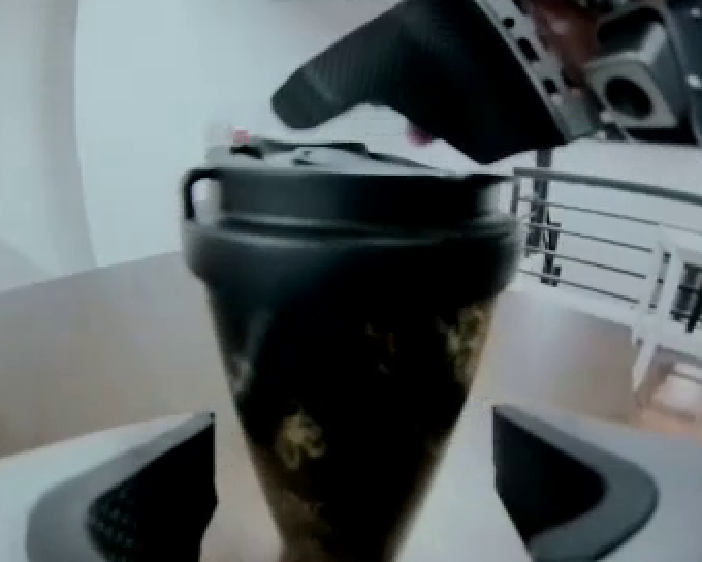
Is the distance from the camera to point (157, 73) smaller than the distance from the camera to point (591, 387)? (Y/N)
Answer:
N
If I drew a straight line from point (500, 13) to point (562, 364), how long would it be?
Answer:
32.3 cm
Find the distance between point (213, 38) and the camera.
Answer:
142.4 cm
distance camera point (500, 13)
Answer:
10.5 cm
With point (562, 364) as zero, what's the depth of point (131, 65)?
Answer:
75.3 cm
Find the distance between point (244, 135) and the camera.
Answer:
153.7 cm
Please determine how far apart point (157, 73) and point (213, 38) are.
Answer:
53.0 cm
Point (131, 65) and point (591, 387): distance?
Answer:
183.0 cm
